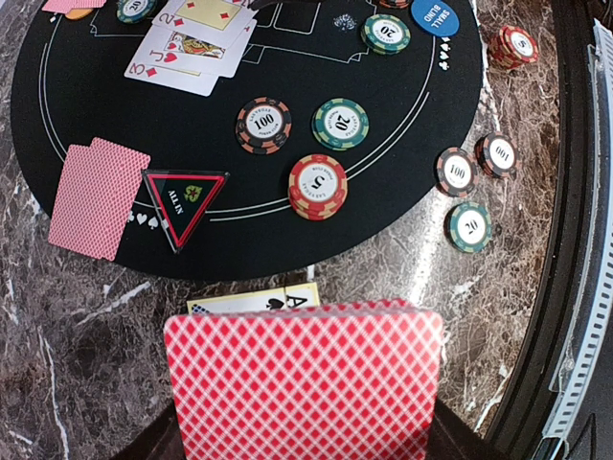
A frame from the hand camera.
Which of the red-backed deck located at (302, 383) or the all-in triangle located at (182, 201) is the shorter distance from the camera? The red-backed deck is nearer the lens.
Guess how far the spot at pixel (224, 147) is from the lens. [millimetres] About 236 mm from the camera.
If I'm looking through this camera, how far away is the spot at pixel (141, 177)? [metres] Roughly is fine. It's about 0.23 m away.
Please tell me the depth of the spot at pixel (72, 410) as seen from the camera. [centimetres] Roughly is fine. Roughly 23 cm from the viewpoint.
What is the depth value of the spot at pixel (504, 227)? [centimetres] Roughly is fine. Roughly 24 cm.
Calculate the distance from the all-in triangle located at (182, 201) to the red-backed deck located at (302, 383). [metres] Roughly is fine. My estimate is 0.19 m.
